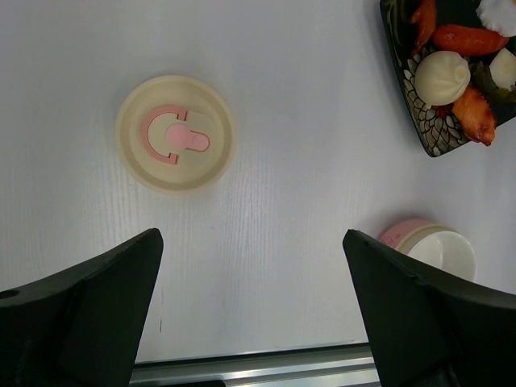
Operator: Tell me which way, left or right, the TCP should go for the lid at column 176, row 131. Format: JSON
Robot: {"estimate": "left"}
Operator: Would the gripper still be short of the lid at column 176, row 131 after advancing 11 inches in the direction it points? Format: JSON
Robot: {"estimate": false}
